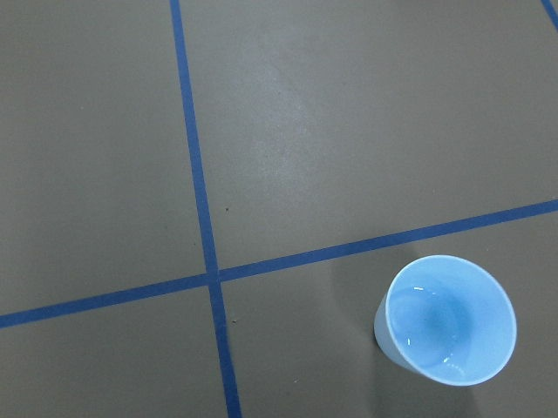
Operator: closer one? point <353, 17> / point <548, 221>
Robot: Looking at point <353, 17> and point <548, 221>, the camera sits closer to point <548, 221>.
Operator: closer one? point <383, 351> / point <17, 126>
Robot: Looking at point <383, 351> and point <17, 126>, the camera sits closer to point <383, 351>.
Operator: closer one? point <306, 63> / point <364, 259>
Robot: Looking at point <306, 63> and point <364, 259>, the camera sits closer to point <364, 259>.
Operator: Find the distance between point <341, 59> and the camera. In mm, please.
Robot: The distance from the camera to point <341, 59> is 414 mm.
